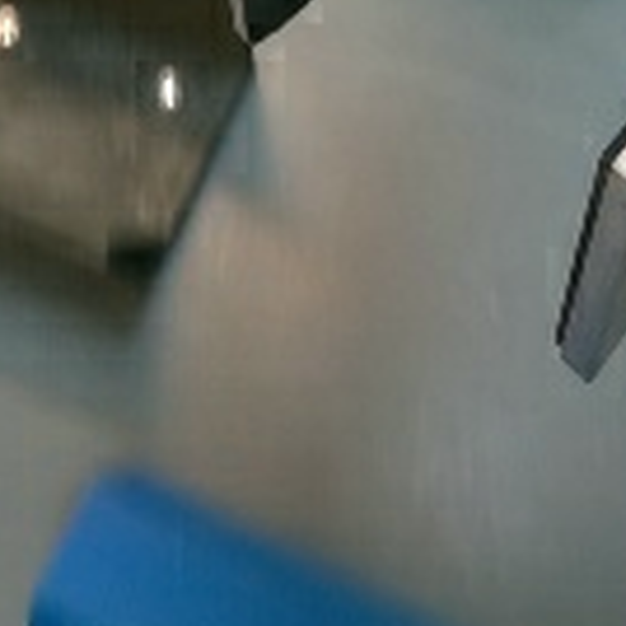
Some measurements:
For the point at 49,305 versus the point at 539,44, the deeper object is the point at 539,44.
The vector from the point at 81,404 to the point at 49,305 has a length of 1.3 inches.
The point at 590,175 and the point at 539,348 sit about 2.6 inches from each other.
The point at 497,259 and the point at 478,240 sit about 0.4 inches from each other.
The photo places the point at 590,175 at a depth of 11.1 inches.
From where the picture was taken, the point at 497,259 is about 10.5 inches away.
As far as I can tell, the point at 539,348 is 9.9 inches from the camera.
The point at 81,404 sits 9.9 inches from the camera.
